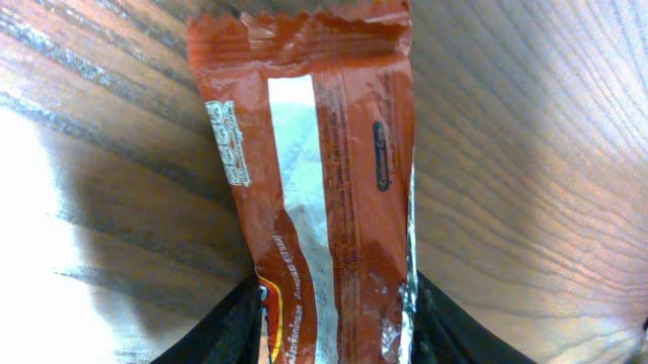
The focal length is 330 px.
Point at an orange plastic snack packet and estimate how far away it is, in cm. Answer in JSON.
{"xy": [305, 75], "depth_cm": 6.9}
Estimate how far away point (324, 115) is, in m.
0.070
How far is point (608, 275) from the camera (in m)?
0.234
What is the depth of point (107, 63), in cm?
6.4
